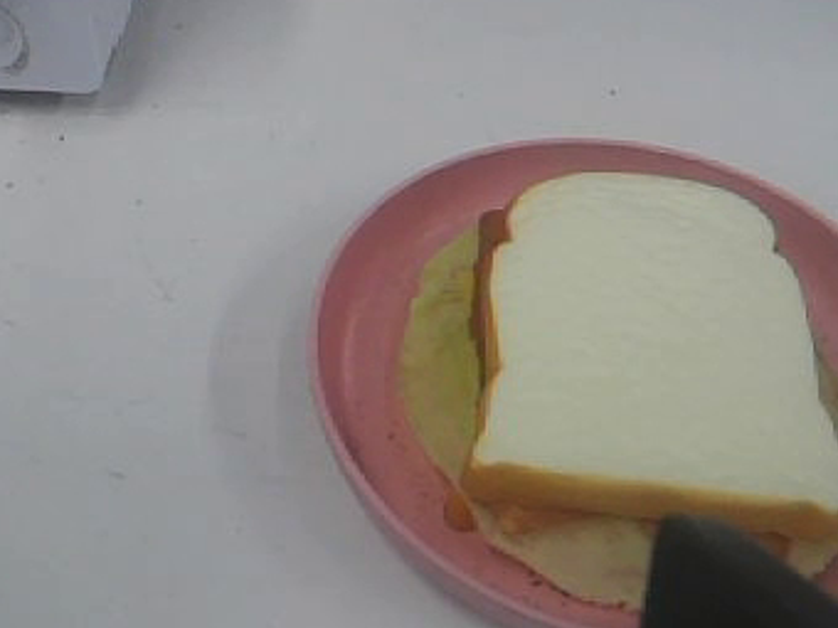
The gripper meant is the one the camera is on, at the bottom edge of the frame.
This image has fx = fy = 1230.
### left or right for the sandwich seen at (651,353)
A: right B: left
A: right

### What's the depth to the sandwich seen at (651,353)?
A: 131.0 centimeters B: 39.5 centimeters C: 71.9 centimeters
B: 39.5 centimeters

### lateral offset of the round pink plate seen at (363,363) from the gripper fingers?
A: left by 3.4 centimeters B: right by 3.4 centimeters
B: right by 3.4 centimeters

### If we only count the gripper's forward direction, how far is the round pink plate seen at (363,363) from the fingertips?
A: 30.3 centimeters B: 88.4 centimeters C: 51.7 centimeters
A: 30.3 centimeters

